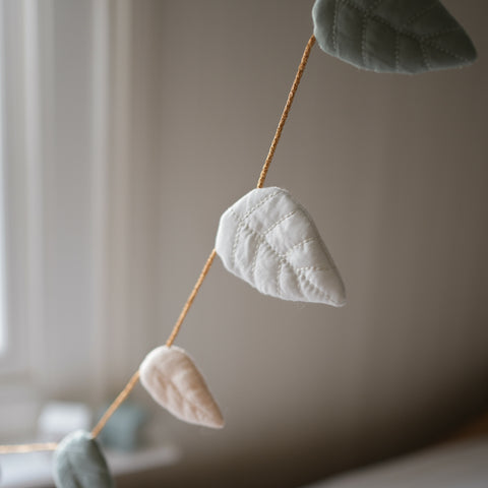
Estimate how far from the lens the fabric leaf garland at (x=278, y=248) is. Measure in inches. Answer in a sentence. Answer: The fabric leaf garland at (x=278, y=248) lies at roughly 24.6 inches from the camera.
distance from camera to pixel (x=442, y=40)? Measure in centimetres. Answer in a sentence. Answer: Pixel (x=442, y=40) lies at roughly 56.3 centimetres from the camera.
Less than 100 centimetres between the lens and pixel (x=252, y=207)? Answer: yes
